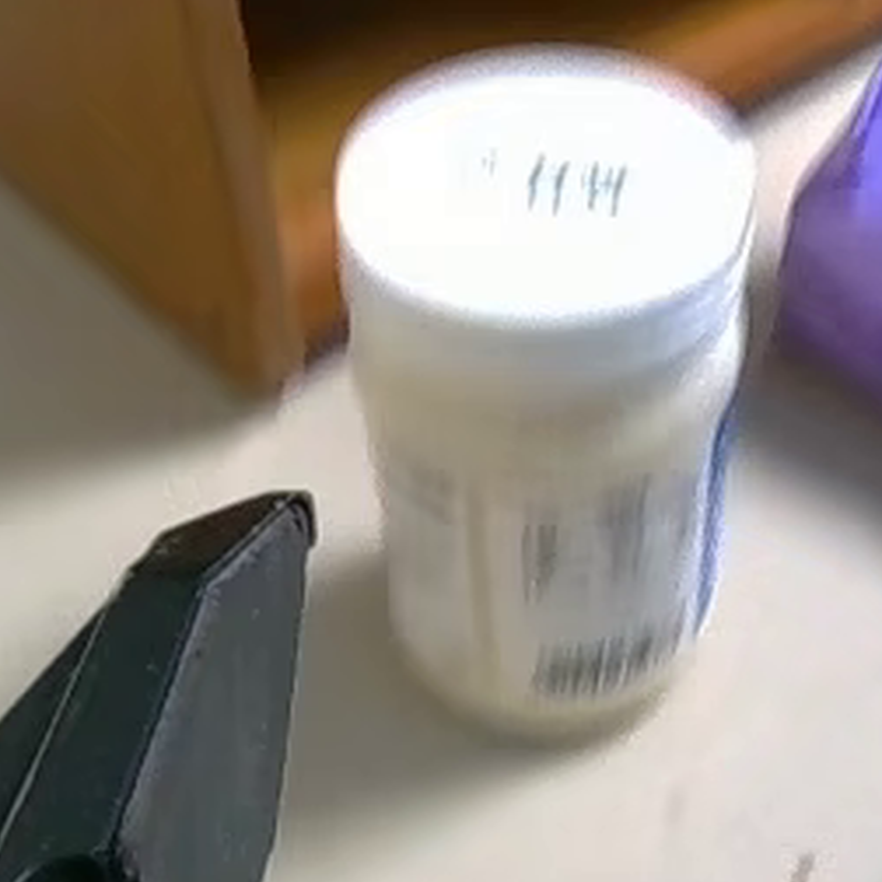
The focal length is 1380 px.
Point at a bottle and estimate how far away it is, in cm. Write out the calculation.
Location: (547, 204)
Opposite edges: (358, 390), (733, 390)
Span in pixels = 733 - 358 = 375 px
True span ≈ 4.9 cm
Distance from the camera = focal length × true span / span in pixels = 1380 × 4.9 / 375 = 18.0 cm
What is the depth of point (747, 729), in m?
0.208
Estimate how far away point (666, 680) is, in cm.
21.3
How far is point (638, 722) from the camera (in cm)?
20.9
